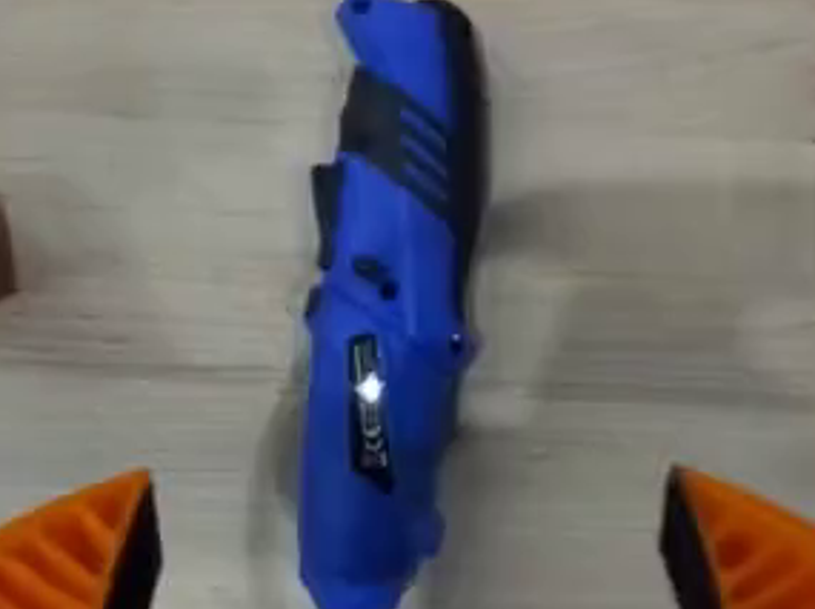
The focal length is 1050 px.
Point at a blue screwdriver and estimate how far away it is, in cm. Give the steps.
Position in the image: (384, 350)
Endpoints: (306, 325), (472, 335)
Apparent span = sqrt((472 - 306)^2 + (335 - 325)^2) = 166 px
Physical span: about 5.4 cm
Depth = focal length * physical span / apparent span = 1050 * 5.4 / 166 = 34.2 cm
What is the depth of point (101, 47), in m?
0.362
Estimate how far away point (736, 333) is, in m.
0.365
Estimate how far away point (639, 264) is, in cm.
36.4
